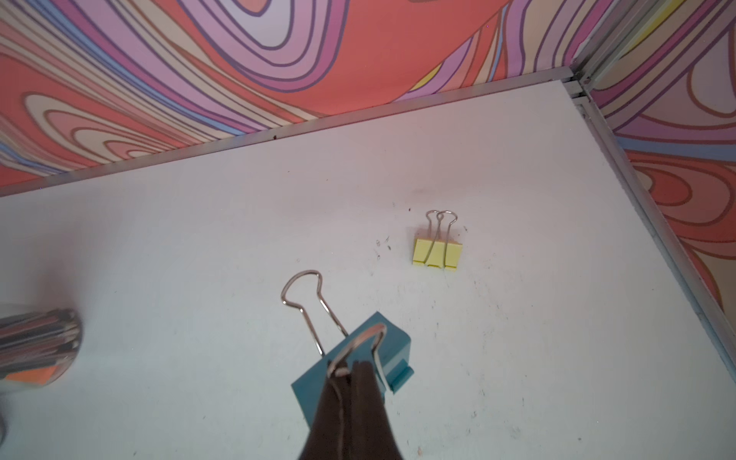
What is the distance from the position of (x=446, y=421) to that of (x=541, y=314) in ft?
0.49

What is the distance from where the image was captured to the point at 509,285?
0.30 meters

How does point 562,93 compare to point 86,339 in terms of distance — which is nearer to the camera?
point 86,339

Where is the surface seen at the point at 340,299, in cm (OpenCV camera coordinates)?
(-1.9, 7.7, 30.5)

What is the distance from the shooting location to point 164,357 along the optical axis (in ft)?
0.97

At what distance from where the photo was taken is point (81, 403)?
28.6cm

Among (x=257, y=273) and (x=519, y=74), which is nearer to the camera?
(x=257, y=273)

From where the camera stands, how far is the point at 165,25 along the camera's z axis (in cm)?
28.3

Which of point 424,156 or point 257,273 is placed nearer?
point 257,273

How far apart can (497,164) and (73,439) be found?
581mm

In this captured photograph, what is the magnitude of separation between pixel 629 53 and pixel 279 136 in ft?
1.61

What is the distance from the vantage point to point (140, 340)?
0.999 ft

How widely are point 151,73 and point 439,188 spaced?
1.281ft

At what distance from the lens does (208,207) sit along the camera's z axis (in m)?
0.36

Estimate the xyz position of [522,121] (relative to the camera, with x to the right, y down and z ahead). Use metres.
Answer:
(0.239, -0.146, 0.370)

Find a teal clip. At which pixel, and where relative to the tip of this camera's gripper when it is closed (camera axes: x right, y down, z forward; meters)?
(392, 346), offset (0.015, -0.003, 0.018)

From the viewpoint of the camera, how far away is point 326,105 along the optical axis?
404mm

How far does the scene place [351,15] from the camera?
0.31m
